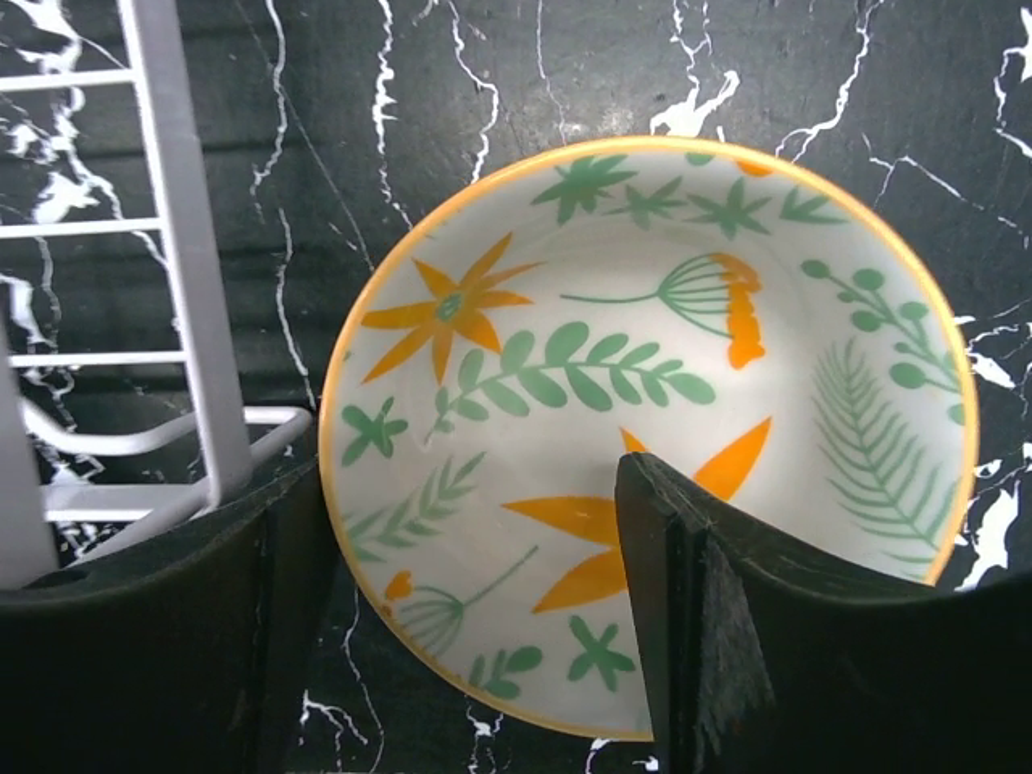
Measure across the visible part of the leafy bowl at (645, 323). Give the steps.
Physical size ~ 12.6 cm
Edges: (355, 575), (919, 263)
Size in the image = sqrt((919 - 355)**2 + (575 - 263)**2) = 645 px
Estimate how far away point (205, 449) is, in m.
0.117
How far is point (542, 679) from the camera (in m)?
0.142
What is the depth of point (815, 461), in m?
0.143
